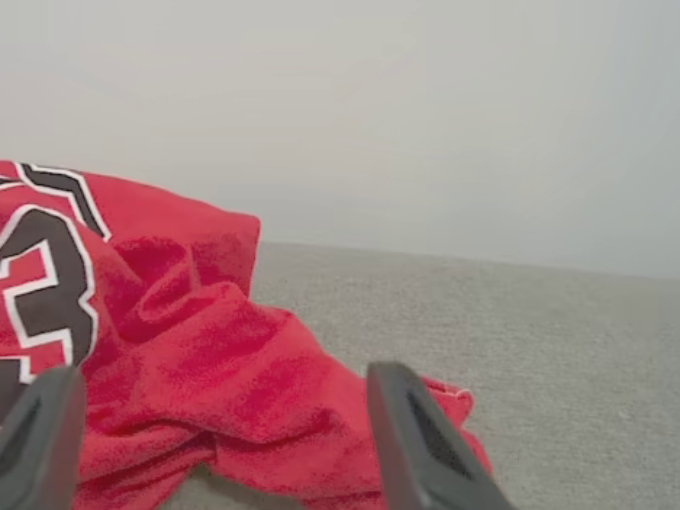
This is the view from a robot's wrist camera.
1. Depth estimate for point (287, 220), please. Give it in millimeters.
Around 598 mm.
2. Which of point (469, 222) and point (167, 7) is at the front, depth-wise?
Point (167, 7).
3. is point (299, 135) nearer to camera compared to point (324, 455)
Nope.
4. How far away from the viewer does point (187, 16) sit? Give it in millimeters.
Around 522 mm.
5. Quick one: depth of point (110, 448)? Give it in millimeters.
Around 201 mm.
